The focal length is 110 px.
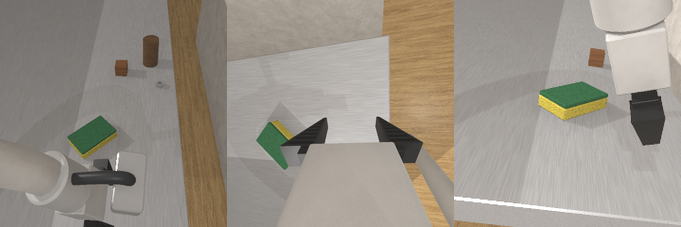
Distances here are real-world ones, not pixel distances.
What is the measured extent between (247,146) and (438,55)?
1134 mm

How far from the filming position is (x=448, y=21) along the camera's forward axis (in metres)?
0.685

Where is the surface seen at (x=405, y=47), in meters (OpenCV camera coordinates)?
(0.486, -0.492, 0.794)

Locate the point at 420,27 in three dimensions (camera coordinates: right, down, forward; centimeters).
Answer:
(57.3, -60.9, 74.3)

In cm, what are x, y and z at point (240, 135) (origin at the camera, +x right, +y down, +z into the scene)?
(-25.5, 5.8, 33.5)

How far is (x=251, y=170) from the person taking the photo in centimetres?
34.5

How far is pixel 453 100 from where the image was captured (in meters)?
0.739

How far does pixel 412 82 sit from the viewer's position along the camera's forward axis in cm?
81.3

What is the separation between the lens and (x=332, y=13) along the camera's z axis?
0.575 meters

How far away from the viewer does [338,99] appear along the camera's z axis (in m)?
0.230

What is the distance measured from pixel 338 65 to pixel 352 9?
52.8 cm

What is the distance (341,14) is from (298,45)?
0.479m

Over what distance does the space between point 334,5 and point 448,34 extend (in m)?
0.779

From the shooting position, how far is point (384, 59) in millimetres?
190

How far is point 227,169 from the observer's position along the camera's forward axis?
37.7 centimetres

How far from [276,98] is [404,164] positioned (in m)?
1.065

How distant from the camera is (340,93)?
226 millimetres
